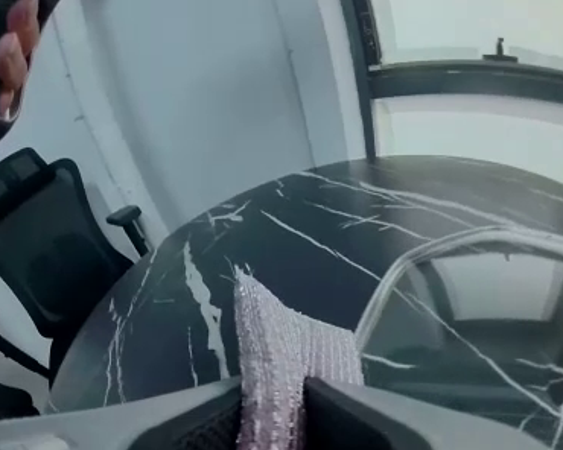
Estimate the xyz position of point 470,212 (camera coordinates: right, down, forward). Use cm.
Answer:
(23.6, -2.4, 24.0)

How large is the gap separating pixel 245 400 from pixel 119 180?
81.1 centimetres

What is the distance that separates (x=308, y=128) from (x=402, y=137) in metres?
0.430

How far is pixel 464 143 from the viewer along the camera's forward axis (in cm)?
66.6

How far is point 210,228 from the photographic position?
39.6 centimetres

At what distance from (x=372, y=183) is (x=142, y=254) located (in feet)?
2.513

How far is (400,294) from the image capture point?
16.6 centimetres

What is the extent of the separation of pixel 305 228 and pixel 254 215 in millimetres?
121

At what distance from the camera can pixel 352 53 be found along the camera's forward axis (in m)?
0.617

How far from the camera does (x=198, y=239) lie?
0.372m

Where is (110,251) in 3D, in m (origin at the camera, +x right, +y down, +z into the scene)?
(-0.715, 0.090, 0.828)

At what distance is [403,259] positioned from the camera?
200 mm

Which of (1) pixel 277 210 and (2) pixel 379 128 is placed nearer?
(1) pixel 277 210

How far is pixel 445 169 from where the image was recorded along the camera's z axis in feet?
1.232

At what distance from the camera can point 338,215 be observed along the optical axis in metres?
0.314

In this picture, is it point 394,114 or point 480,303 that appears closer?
point 480,303

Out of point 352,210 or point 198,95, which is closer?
point 352,210
